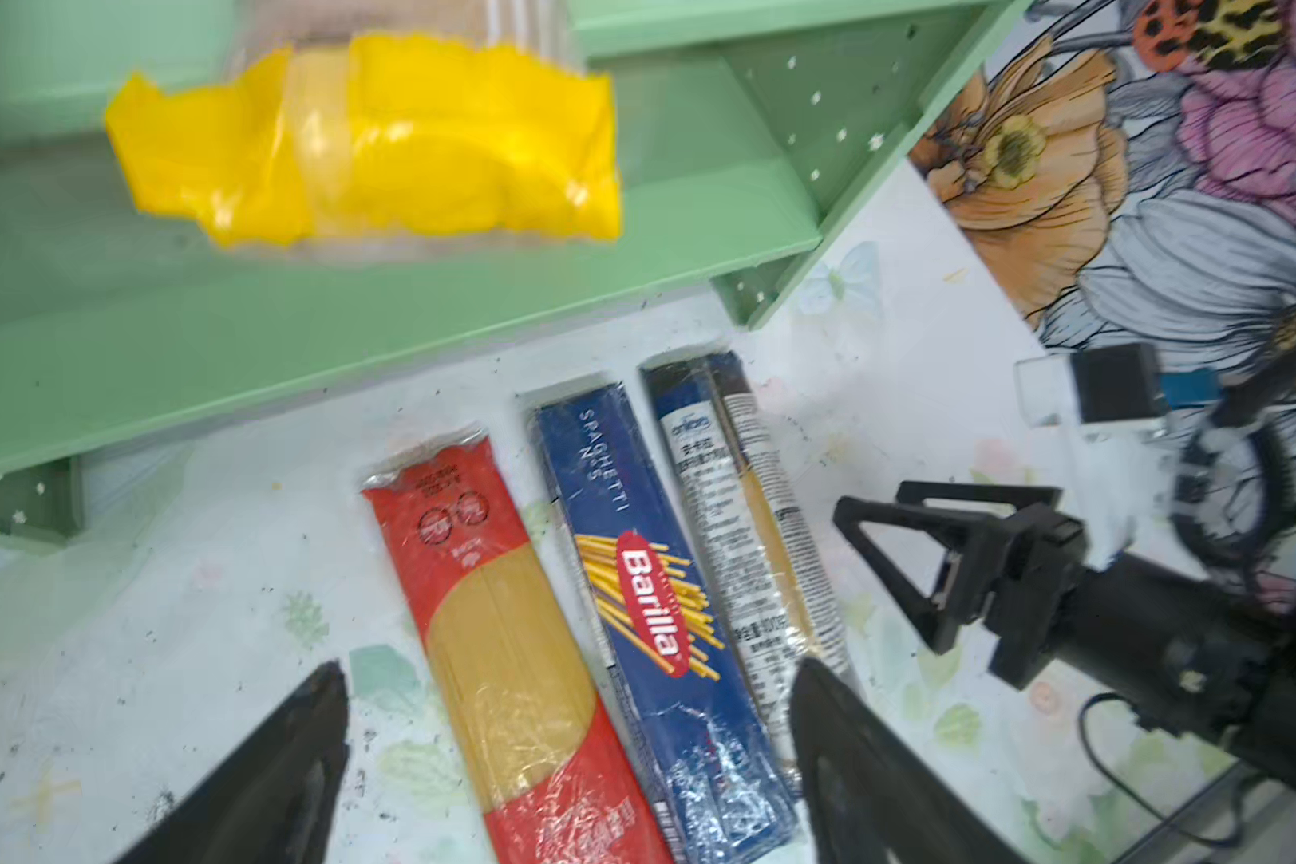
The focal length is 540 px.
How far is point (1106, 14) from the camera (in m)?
0.436
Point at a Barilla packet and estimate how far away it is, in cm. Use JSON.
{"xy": [721, 800], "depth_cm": 29.8}
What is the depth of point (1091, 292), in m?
0.497
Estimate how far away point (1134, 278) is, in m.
0.469
